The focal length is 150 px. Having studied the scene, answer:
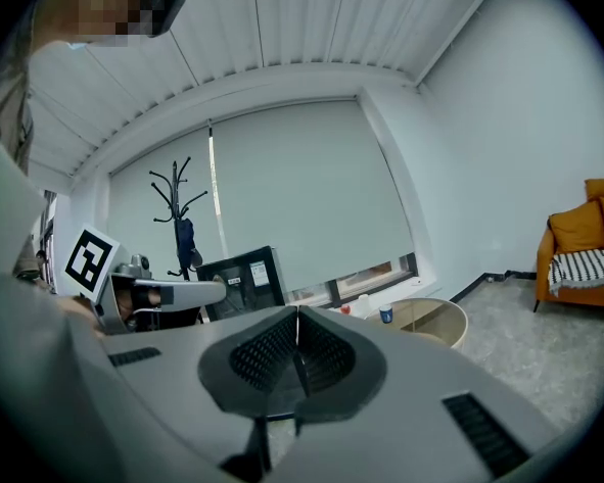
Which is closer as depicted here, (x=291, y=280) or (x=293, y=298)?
(x=291, y=280)

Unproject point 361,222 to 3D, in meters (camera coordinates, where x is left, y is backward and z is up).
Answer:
(-0.530, -1.320, 0.171)

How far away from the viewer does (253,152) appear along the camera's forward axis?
50.67 inches

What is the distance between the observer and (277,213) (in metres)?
1.28

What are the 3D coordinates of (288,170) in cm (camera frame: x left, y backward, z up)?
(12.0, -130.0, 64.2)

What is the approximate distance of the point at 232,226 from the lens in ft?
4.09

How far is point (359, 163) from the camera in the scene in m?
1.35

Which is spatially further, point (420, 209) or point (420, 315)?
point (420, 209)

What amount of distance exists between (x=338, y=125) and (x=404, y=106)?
88.6cm

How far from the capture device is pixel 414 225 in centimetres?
129.5

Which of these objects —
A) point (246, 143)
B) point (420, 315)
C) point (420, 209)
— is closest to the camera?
point (420, 315)

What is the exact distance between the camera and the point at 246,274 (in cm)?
68.8

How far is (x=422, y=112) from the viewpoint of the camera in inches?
49.31

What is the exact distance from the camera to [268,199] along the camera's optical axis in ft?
4.19

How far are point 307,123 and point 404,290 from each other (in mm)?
1890

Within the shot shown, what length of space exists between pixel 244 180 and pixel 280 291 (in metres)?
1.05

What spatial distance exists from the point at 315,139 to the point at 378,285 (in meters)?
1.58
